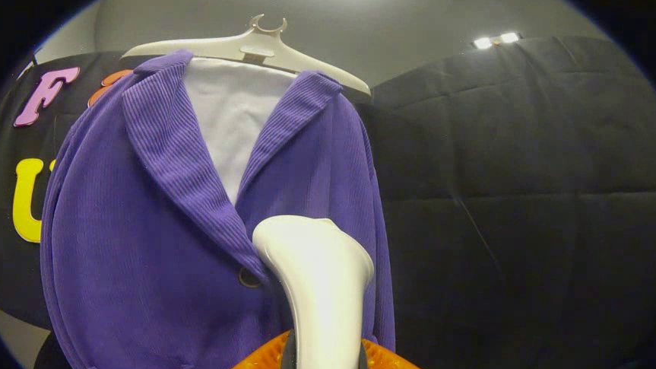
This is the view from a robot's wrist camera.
How far is the black cloth wall located at 533,211 away from the dark button located at 248,278? A rough figure will do. around 58 centimetres
For this image, determine the depth of the white inner shirt located at 232,120. A rough figure will do. around 23 centimetres
does the dark button located at 248,278 sit closer to the lens than the point at 328,357 does no
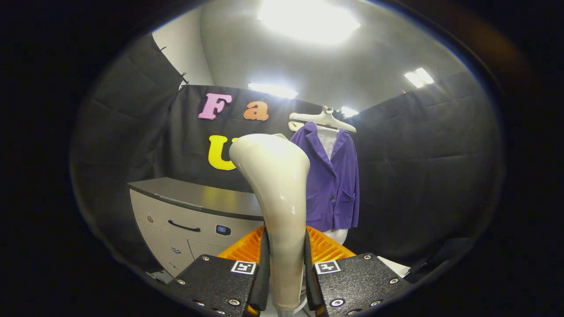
How far is the orange slatted crate located at 328,249 away from the purple jacket located at 333,181? A rough figure will do. around 58 centimetres
For this image, determine the depth of the white shirt located at 328,140. A rough figure will do. around 70 centimetres
does the grey cabinet located at 194,211 sit closer to the lens than the point at 254,243 does no
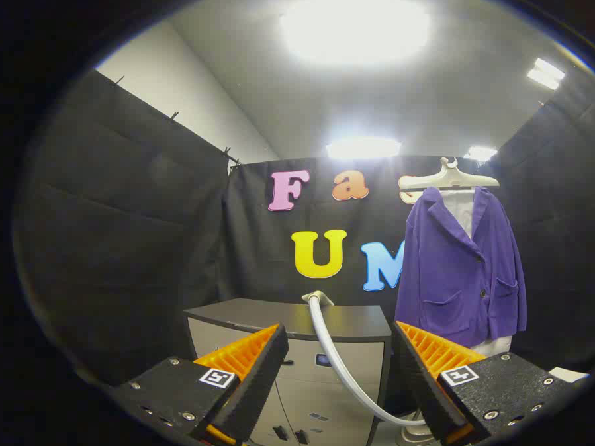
How far is the point at 398,306 away from the purple jacket located at 462,272? A rough figure will do. around 23 centimetres
For this image, determine the depth of the grey cabinet located at 298,358. A rough figure will do. around 36 centimetres
does the point at 345,331 sit closer to the lens than the purple jacket located at 462,272 does yes
